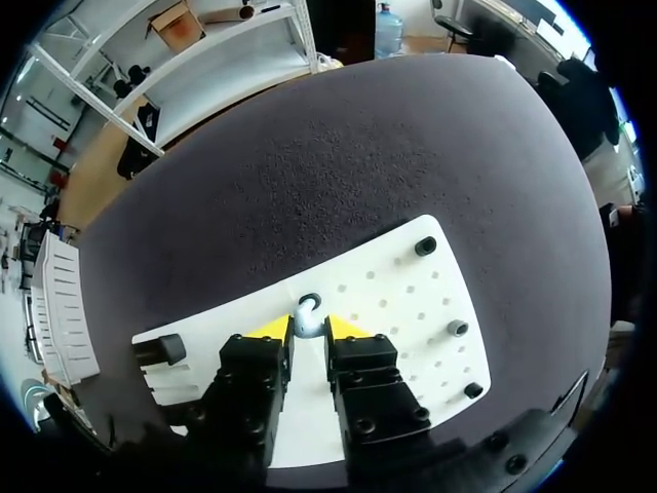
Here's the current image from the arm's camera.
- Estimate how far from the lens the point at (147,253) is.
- About 6.7 in
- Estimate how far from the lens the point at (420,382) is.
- About 4.4 in
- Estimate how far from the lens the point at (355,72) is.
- About 7.1 in
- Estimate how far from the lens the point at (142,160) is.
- About 41.2 in
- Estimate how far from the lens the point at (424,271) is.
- About 5.1 in
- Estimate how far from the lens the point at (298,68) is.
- About 38.1 in
